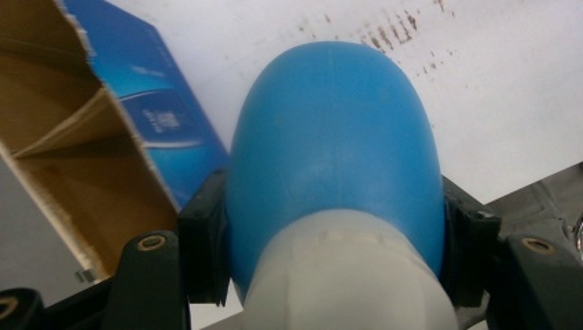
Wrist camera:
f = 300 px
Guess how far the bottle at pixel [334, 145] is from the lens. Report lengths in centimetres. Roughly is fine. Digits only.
7

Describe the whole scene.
A rounded blue object with a pale grey end fills the middle of the view, with black gripper parts on both sides of it. To the left is an open cardboard box with a blue printed side and a brown inside. Behind them is a white surface with some dark brown marks near the top.

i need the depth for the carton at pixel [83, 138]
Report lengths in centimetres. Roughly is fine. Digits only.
28

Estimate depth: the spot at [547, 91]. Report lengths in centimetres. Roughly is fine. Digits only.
34

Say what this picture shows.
A blue, rounded object with a pale grey end sits between black gripper parts, with an open blue box beside it.

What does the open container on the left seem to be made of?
It seems to be made of cardboard.

